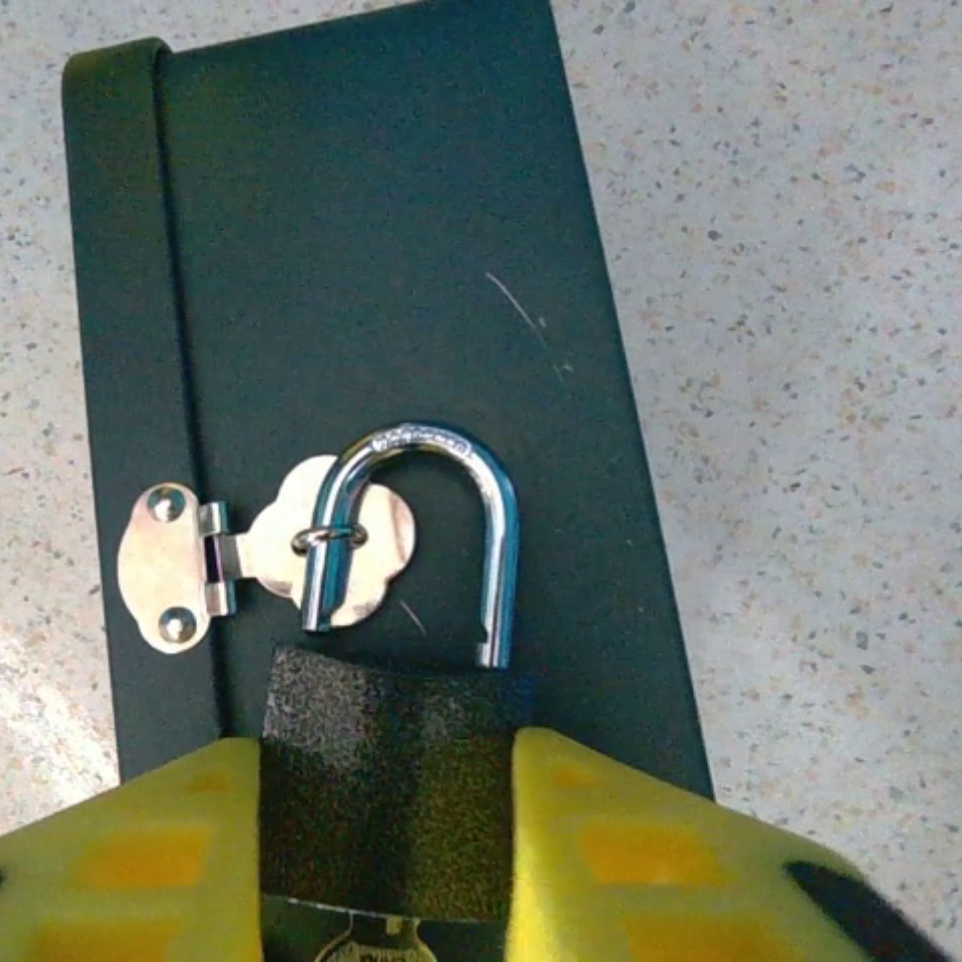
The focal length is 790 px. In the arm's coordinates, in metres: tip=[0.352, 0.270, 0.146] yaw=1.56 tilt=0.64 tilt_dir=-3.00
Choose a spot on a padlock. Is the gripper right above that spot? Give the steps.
Padlock: pixel (377, 702)
Spot straight below the gripper: (387, 780)
Offset right in the image: about -0.001 m
Offset up in the image: about 0.010 m
Image right, in the arm's axes = (cos(yaw), sin(yaw)) = (cos(1.56), sin(1.56)) = (0.011, 1.000)
Image up, in the arm's axes = (-sin(yaw), cos(yaw)) = (-1.000, 0.011)
Move = offset right * image right + offset up * image up = -0.001 * (0.011, 1.000) + 0.010 * (-1.000, 0.011) = (-0.010, -0.001) m
Goal = tip + move = (0.352, 0.270) + (-0.010, -0.001) = (0.342, 0.269) m
Length of the move = sqrt((-0.010)^2 + (-0.001)^2) = 0.010 m
Lined up (within 0.02 m)? 0.010 < 0.02, so yes
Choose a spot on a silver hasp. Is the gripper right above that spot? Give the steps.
Silver hasp: pixel (183, 566)
Spot straight below the gripper: (387, 780)
Offset right in the image: about -0.030 m
Offset up in the image: about 0.027 m
Image right, in the arm's axes = (cos(yaw), sin(yaw)) = (cos(1.56), sin(1.56)) = (0.011, 1.000)
Image up, in the arm's axes = (-sin(yaw), cos(yaw)) = (-1.000, 0.011)
Move = offset right * image right + offset up * image up = -0.030 * (0.011, 1.000) + 0.027 * (-1.000, 0.011) = (-0.027, -0.030) m
Goal = tip + move = (0.352, 0.270) + (-0.027, -0.030) = (0.325, 0.240) m
Length of the move = sqrt((-0.027)^2 + (-0.030)^2) = 0.040 m
Lined up (within 0.02 m)? 0.040 >= 0.02, so no
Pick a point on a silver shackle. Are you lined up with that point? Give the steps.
Silver shackle: pixel (500, 546)
Spot straight below the gripper: (387, 780)
Offset right in the image: about 0.015 m
Offset up in the image: about 0.028 m
Image right, in the arm's axes = (cos(yaw), sin(yaw)) = (cos(1.56), sin(1.56)) = (0.011, 1.000)
Image up, in the arm's axes = (-sin(yaw), cos(yaw)) = (-1.000, 0.011)
Move = offset right * image right + offset up * image up = 0.015 * (0.011, 1.000) + 0.028 * (-1.000, 0.011) = (-0.028, 0.015) m
Goal = tip + move = (0.352, 0.270) + (-0.028, 0.015) = (0.324, 0.285) m
Length of the move = sqrt((-0.028)^2 + 0.015^2) = 0.032 m
Lined up (within 0.02 m)? 0.032 >= 0.02, so no
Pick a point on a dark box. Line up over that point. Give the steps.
Dark box: pixel (373, 241)
Spot straight below the gripper: (387, 780)
Offset right in the image: about -0.003 m
Offset up in the image: about 0.075 m
Image right, in the arm's axes = (cos(yaw), sin(yaw)) = (cos(1.56), sin(1.56)) = (0.011, 1.000)
Image up, in the arm's axes = (-sin(yaw), cos(yaw)) = (-1.000, 0.011)
Move = offset right * image right + offset up * image up = -0.003 * (0.011, 1.000) + 0.075 * (-1.000, 0.011) = (-0.075, -0.002) m
Goal = tip + move = (0.352, 0.270) + (-0.075, -0.002) = (0.277, 0.268) m
Length of the move = sqrt((-0.075)^2 + (-0.002)^2) = 0.075 m
Lined up before moving (within 0.02 m)? 0.075 >= 0.02, so no
